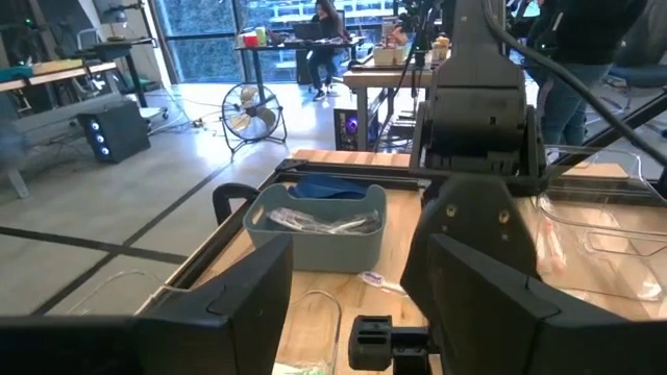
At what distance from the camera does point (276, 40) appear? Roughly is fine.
roughly 3.9 m

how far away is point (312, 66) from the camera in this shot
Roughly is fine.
roughly 4.0 m

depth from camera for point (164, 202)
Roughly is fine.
roughly 2.5 m

